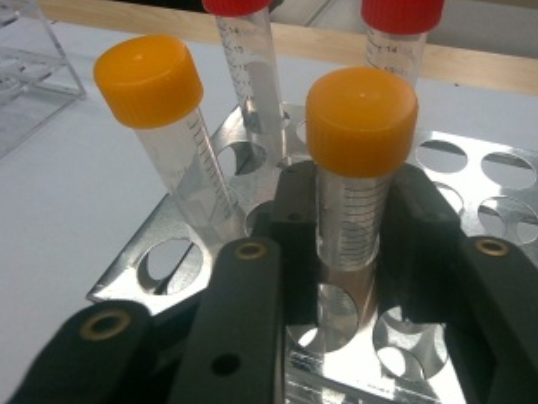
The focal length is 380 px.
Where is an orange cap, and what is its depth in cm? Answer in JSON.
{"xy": [145, 75], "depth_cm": 7.7}
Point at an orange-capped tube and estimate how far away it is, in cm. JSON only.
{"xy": [361, 109], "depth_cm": 6.0}
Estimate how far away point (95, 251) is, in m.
0.199
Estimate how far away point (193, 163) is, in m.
0.097
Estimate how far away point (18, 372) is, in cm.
15.9
